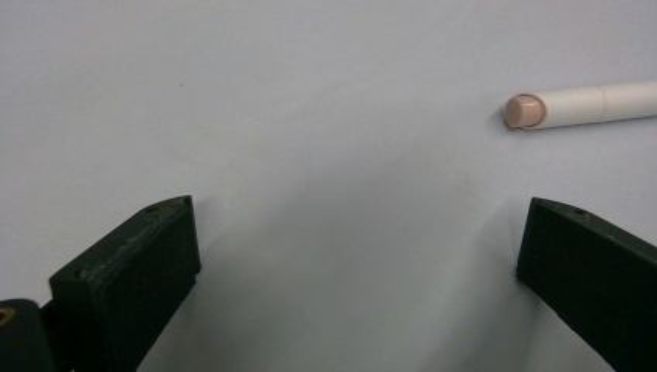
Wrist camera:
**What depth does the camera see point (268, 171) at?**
roughly 11.5 centimetres

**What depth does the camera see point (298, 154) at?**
roughly 11.8 centimetres

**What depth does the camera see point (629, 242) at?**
roughly 6.3 centimetres

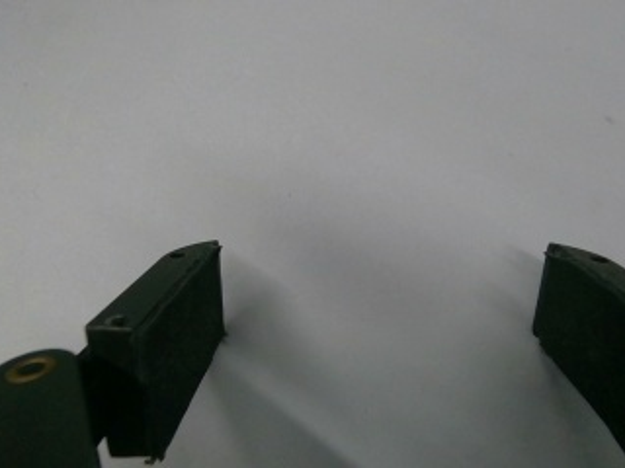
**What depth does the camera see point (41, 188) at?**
roughly 13.2 centimetres

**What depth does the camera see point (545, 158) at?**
roughly 12.5 centimetres

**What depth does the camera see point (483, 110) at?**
roughly 13.6 centimetres

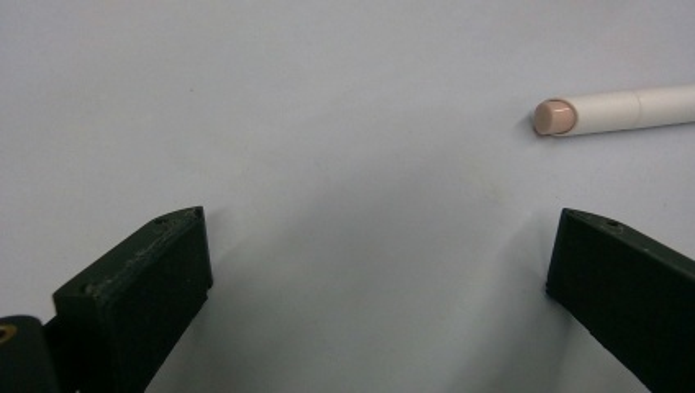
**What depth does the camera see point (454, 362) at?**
roughly 9.1 centimetres

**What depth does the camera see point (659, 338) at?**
roughly 6.3 centimetres

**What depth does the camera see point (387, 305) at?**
roughly 9.8 centimetres

